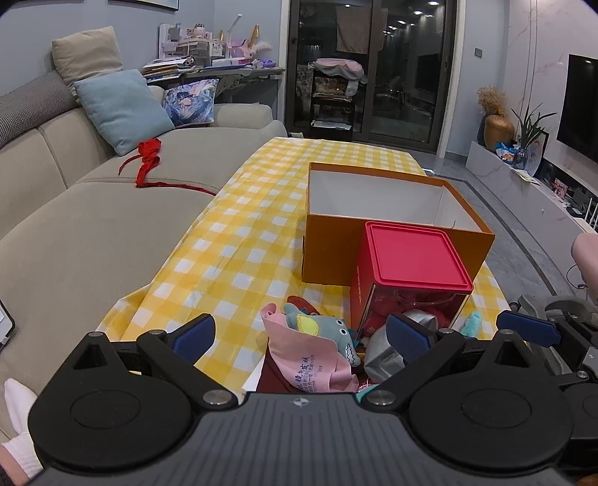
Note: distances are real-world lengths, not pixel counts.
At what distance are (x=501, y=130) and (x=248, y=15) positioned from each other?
2541 millimetres

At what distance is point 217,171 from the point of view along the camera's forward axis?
79.0 cm

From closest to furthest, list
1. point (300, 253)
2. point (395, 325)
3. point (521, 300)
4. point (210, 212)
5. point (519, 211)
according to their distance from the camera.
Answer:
point (395, 325), point (300, 253), point (210, 212), point (521, 300), point (519, 211)

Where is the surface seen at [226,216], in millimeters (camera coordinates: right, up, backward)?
(-152, 67, -557)

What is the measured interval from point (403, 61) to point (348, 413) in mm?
3042

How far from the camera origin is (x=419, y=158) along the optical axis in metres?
2.426

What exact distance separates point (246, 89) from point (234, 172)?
206.2 centimetres

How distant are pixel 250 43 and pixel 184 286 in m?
2.625

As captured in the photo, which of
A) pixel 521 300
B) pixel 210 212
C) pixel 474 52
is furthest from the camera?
pixel 474 52

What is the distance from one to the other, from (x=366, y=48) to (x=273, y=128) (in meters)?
1.739

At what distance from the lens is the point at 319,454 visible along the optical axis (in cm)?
4.2

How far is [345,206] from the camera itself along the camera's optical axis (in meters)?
0.562

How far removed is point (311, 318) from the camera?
0.292 meters

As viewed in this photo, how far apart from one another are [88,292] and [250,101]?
2.572 m

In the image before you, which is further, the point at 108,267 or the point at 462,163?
the point at 462,163

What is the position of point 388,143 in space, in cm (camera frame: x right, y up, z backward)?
(91.8, 109.2, -264.7)

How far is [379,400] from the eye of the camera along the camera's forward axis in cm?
5.8

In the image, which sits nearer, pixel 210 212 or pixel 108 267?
pixel 108 267

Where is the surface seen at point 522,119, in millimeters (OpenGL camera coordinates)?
(1881, 1096, -1595)

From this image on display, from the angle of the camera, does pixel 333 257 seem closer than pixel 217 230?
Yes

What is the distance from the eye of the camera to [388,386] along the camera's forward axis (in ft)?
0.208

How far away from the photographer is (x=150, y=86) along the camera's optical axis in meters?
1.250

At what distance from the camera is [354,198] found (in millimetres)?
550
